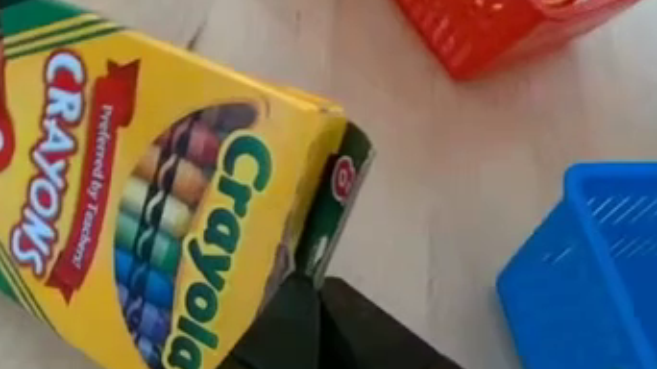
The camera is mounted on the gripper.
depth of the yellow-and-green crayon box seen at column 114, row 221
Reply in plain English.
The depth of the yellow-and-green crayon box seen at column 114, row 221 is 12.2 cm.
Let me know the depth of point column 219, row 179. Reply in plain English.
The depth of point column 219, row 179 is 11.1 cm.
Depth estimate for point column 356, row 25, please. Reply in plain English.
Along the camera's viewing axis, point column 356, row 25 is 26.0 cm out.
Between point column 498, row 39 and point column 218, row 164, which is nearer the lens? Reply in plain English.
From the camera's viewpoint, the closer of point column 218, row 164 and point column 498, row 39 is point column 218, row 164.
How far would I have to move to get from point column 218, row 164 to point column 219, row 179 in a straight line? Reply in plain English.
Point column 218, row 164 and point column 219, row 179 are 0.3 cm apart.
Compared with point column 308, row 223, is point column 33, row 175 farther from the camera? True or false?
True.
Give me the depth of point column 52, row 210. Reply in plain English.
Point column 52, row 210 is at a depth of 12.9 cm.
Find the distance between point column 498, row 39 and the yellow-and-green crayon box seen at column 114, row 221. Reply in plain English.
As the crow flies, point column 498, row 39 to the yellow-and-green crayon box seen at column 114, row 221 is 16.7 cm.
